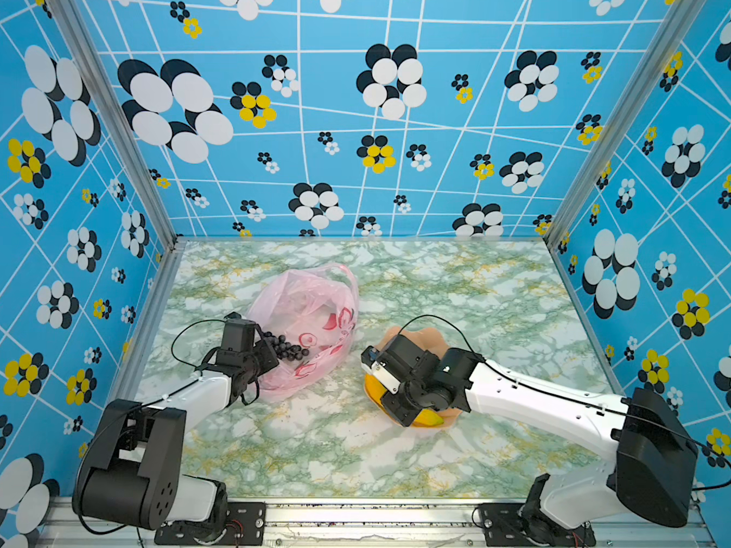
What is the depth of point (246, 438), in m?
0.857
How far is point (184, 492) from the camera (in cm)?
55.8
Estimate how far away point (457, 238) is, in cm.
126.9
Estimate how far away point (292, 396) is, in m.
0.916
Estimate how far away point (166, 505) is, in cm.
46.0
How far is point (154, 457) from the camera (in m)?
0.442
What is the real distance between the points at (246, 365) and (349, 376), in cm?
28.1
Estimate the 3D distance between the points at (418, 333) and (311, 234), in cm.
48.1
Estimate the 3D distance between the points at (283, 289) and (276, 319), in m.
0.106
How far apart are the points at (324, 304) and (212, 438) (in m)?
0.412
